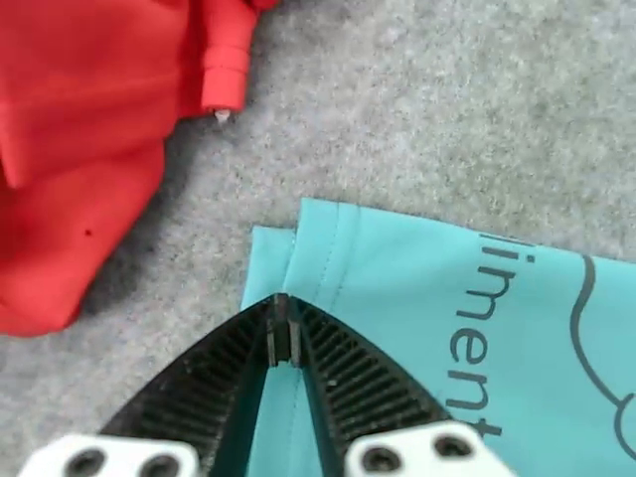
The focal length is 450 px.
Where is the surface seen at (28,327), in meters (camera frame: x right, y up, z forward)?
(-0.083, -0.025, 0.129)

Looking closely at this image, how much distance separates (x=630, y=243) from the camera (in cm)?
16.1

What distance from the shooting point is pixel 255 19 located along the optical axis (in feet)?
0.48

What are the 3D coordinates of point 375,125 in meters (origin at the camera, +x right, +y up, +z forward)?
(0.021, 0.041, 0.161)

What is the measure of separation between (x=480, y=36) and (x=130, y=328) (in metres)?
0.16

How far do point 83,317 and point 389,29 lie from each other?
0.479 ft

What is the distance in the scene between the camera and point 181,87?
137mm

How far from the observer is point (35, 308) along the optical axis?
0.13 metres

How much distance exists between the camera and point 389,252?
0.15 meters

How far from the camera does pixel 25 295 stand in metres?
0.12

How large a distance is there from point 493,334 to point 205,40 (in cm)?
13.4

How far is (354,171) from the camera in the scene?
0.524 ft

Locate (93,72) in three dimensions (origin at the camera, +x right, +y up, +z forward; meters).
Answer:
(-0.052, 0.039, 0.104)

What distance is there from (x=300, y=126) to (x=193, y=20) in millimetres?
47

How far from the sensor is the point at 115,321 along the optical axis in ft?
0.50

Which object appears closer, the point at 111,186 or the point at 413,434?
the point at 413,434

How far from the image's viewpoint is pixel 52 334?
0.15 metres

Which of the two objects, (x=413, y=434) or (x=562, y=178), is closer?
(x=413, y=434)

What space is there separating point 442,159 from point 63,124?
11.9cm

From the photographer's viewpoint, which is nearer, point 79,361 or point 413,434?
point 413,434
